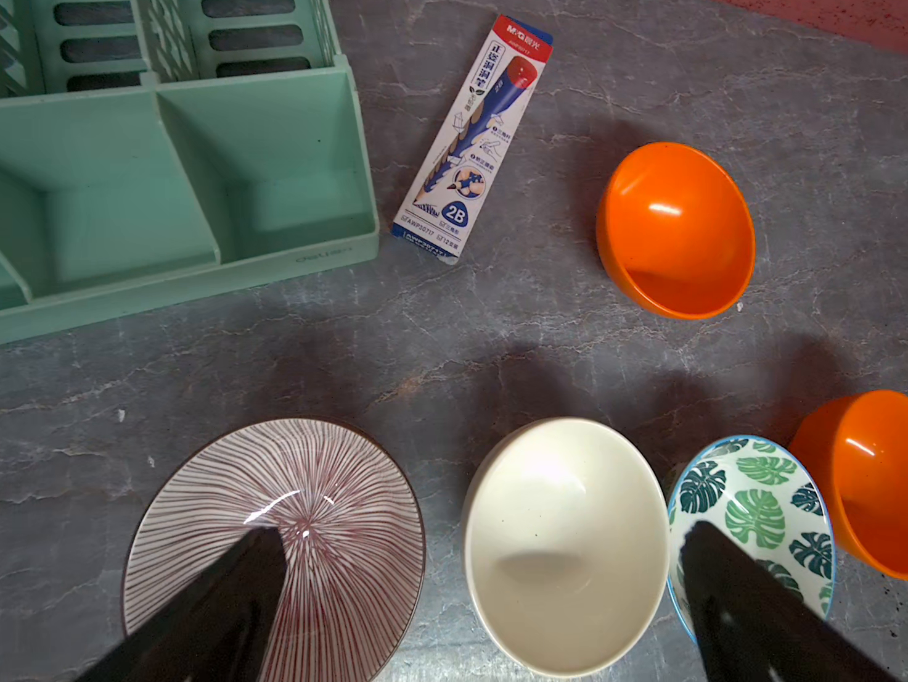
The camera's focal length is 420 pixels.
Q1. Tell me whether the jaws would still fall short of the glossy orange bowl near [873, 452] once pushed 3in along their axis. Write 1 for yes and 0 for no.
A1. 1

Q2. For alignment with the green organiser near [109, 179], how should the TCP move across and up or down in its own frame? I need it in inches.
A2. 7.6in to the left, then 1.8in up

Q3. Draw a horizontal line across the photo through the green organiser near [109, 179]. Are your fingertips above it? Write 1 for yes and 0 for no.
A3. 0

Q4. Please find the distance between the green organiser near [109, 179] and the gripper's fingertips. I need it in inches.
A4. 10.0in

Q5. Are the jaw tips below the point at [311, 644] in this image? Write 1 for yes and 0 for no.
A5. 0

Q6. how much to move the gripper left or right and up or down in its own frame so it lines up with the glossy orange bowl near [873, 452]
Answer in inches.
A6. 11.7in to the right, then 5.7in down

